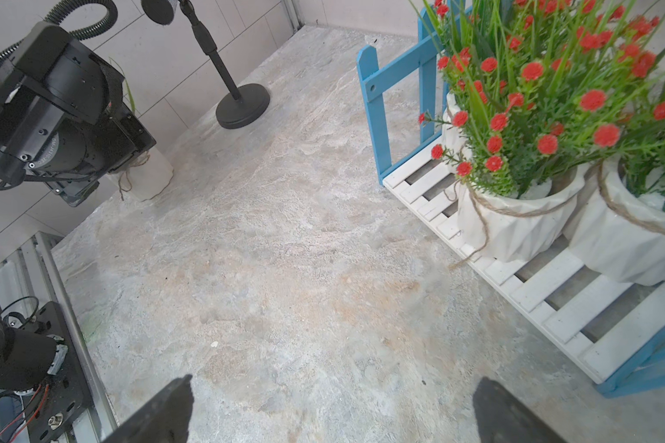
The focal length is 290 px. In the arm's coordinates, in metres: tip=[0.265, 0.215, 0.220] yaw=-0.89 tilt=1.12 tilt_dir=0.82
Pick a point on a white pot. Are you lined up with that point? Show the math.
White pot: pixel (641, 256)
Spot straight below the gripper: (399, 431)
Gap right in the image ~ 0.199 m
Gap up in the image ~ 0.098 m
Image right, in the arm's axes = (cos(yaw), sin(yaw)) = (cos(-0.89), sin(-0.89)) = (0.629, -0.777)
Image up, in the arm's axes = (-sin(yaw), cos(yaw)) = (0.777, 0.629)
Move = gap right * image right + gap up * image up = 0.199 * (0.629, -0.777) + 0.098 * (0.777, 0.629) = (0.201, -0.093) m
Goal = tip + move = (0.265, 0.215) + (0.201, -0.093) = (0.466, 0.122) m
Length of the move = sqrt(0.201**2 + (-0.093)**2) = 0.221 m
Lined up (within 0.02 m)? 0.221 >= 0.02, so no
